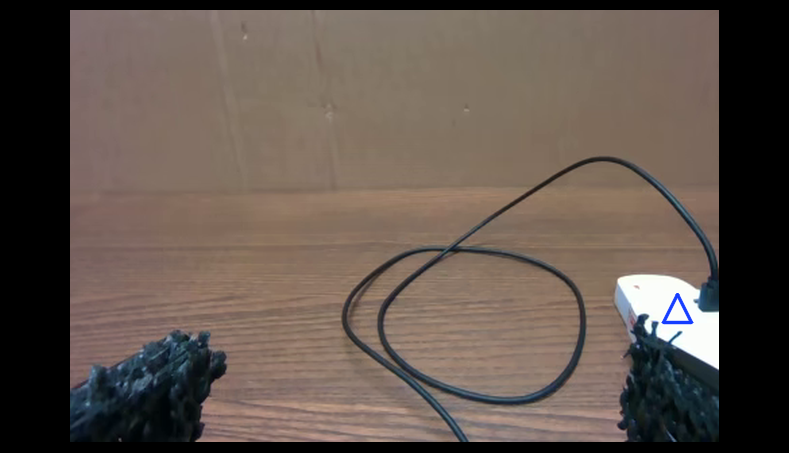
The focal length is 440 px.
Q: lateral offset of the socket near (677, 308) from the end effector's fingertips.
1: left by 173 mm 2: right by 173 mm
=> 2
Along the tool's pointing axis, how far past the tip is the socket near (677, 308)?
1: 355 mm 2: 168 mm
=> 2
